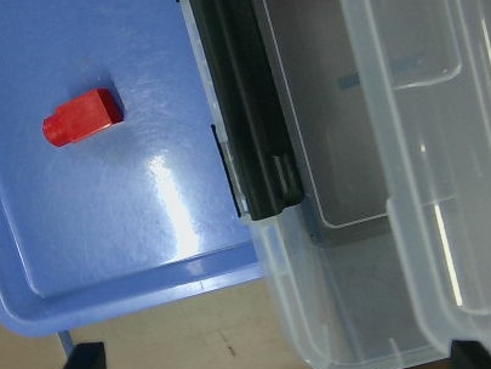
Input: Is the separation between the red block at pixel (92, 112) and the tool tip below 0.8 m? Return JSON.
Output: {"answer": true}
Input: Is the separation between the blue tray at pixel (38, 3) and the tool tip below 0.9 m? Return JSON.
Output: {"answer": true}
